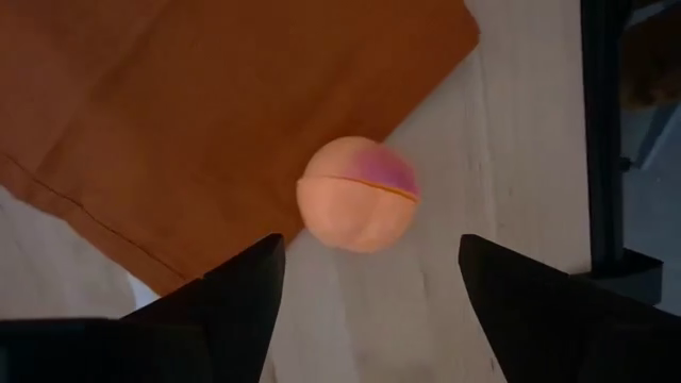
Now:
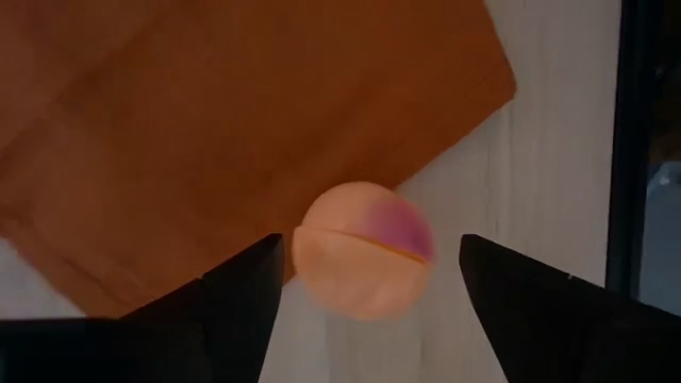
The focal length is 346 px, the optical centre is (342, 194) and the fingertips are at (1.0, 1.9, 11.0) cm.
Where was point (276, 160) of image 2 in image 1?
[276, 124]
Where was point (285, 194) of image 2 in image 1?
[287, 152]
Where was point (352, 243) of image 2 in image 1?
[344, 184]
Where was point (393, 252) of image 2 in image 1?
[381, 190]
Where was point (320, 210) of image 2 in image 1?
[317, 163]
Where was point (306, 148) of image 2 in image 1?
[301, 112]
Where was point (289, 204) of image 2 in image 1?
[292, 161]
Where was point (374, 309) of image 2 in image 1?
[369, 239]
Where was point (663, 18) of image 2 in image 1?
out of view
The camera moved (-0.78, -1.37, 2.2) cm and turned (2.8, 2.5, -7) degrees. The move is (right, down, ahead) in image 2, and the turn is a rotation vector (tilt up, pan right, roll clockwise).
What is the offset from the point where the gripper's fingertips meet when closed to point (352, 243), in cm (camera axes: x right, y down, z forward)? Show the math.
Match in image 1: (344, 184)
Lens distortion: small
Without the rotation = (344, 184) rotated by (-2.8, -2.5, 7) degrees = (329, 200)
Parallax in y = 200 - 243 = -43 px
Pixels from centre = 200 - 194 = 6 px
Depth = (focal length * move down - pixels from centre * move ahead) / parallax = (346 * (-1.37) - 6 * 2.2) / (-43) = (-474.02 - 13.2) / (-43) = -487.22 / (-43) = 11.3 cm
Right of the camera = (x - centre x) * depth / focal length = (352 - 342) * 11.3 / 346 = 0.3 cm
Down from the camera = (y - centre y) * depth / focal length = (243 - 194) * 11.3 / 346 = 1.6 cm
From the fingertips = (right, down, depth) - fingertips = (0.3, 1.6, 11.3) - (1.0, 1.9, 11.0) = (-0.7, -0.3, 0.3) cm
If I closed now, would that point be between the fingertips? yes
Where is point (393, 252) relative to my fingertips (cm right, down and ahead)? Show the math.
Match in image 1: (381, 190)
Lens distortion: small
Without the rotation = (381, 190) rotated by (-2.8, -2.5, 7) degrees = (365, 211)
Parallax in y = 211 - 252 = -41 px
Pixels from centre = 211 - 194 = 17 px
Depth = (focal length * move down - pixels from centre * move ahead) / parallax = (346 * (-1.37) - 17 * 2.2) / (-41) = (-474.02 - 37.4) / (-41) = -511.42 / (-41) = 12.5 cm
Right of the camera = (x - centre x) * depth / focal length = (393 - 342) * 12.5 / 346 = 1.8 cm
Down from the camera = (y - centre y) * depth / focal length = (252 - 194) * 12.5 / 346 = 2.1 cm
From the fingertips = (right, down, depth) - fingertips = (1.8, 2.1, 12.5) - (1.0, 1.9, 11.0) = (0.8, 0.2, 1.5) cm
If I closed now, would that point be between the fingertips? maybe
